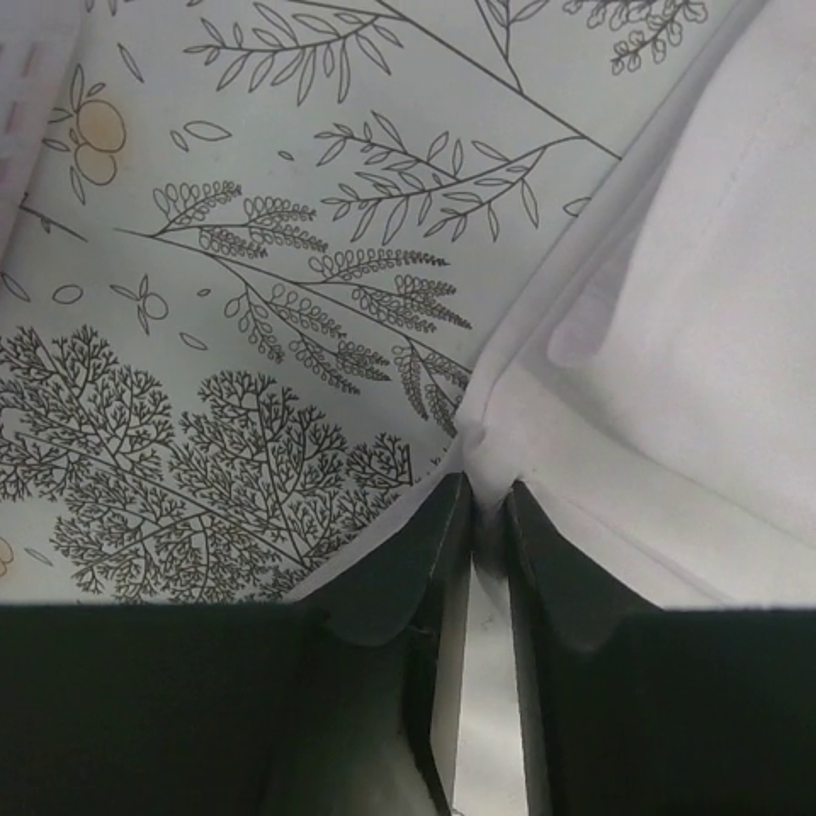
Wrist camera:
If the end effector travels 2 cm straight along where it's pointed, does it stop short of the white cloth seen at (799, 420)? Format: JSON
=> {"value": false}
